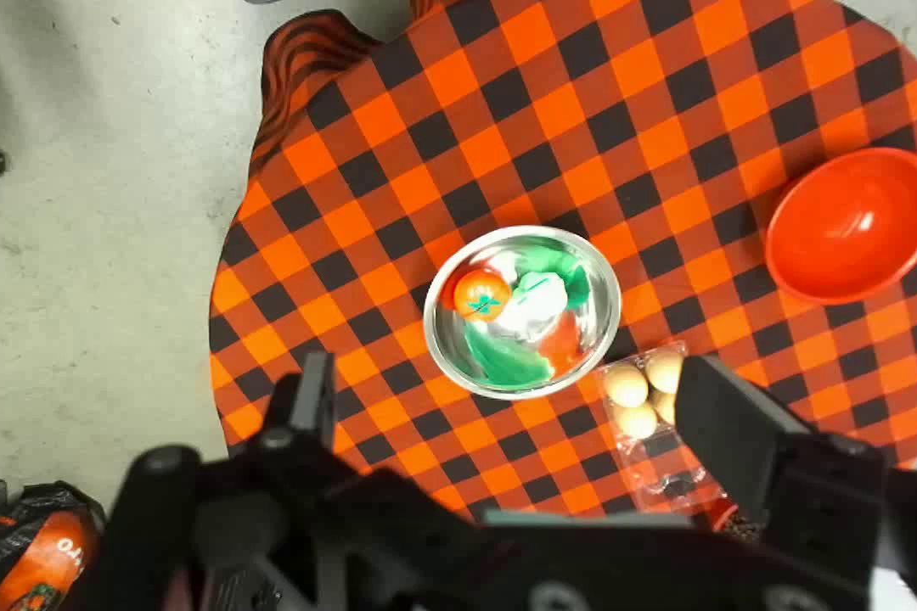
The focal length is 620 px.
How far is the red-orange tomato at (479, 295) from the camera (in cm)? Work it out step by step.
True size ≈ 6.0 cm
Edges: (465, 319), (493, 272)
Apparent size = √((493 − 465)² + (319 − 272)²) = 55 px
Distance from the camera = focal length × true size ÷ apparent size = 620 × 6.0 ÷ 55 = 67.6 cm
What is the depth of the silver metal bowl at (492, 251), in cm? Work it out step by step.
True size ≈ 20.2 cm
Edges: (427, 344), (616, 281)
Apparent size = √((616 − 427)² + (344 − 281)²) = 199 px
Distance from the camera = focal length × true size ÷ apparent size = 620 × 20.2 ÷ 199 = 62.9 cm
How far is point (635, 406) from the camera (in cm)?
65.3
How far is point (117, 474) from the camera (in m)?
1.827
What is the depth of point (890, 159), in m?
0.612
